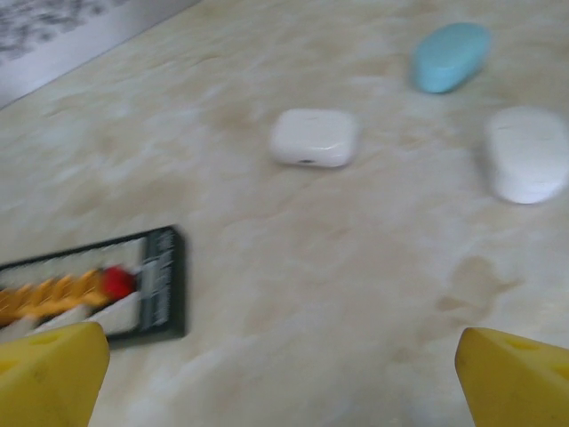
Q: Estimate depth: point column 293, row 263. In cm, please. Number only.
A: 21.0
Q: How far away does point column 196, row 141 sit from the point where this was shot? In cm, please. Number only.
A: 28.6
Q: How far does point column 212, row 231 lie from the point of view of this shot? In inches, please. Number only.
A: 9.3
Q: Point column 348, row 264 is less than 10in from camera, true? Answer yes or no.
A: Yes
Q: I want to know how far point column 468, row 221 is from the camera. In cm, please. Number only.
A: 20.2
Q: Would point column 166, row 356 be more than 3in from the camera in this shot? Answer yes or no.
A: Yes
